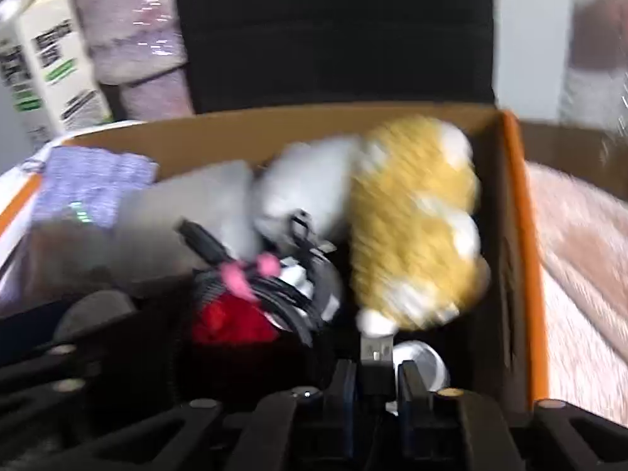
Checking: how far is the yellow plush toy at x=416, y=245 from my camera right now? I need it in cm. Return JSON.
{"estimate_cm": 17.8}
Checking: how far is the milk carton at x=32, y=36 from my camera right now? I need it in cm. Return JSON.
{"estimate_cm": 30.0}
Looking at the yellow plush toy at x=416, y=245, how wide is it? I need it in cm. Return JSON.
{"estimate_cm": 5.0}
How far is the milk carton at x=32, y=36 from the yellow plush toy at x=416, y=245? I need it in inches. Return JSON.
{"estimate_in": 15.7}
